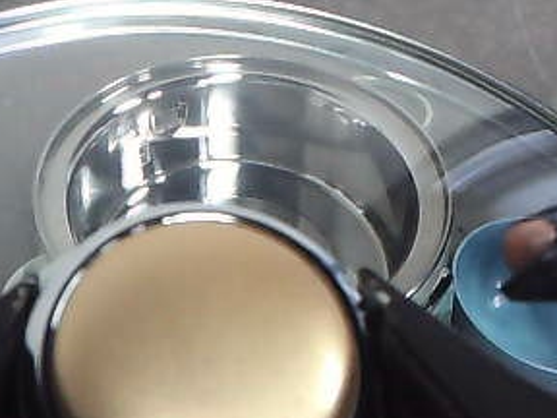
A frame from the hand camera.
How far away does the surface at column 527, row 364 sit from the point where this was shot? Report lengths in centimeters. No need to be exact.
About 54 centimeters.

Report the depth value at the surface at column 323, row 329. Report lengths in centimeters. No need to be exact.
About 11 centimeters.

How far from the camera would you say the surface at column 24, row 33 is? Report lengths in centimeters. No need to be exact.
About 21 centimeters.

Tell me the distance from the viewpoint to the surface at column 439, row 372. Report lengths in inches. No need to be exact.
About 4 inches.

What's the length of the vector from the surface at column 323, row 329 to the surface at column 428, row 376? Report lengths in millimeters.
About 14 millimeters.

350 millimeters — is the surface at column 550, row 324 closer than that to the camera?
Nope.

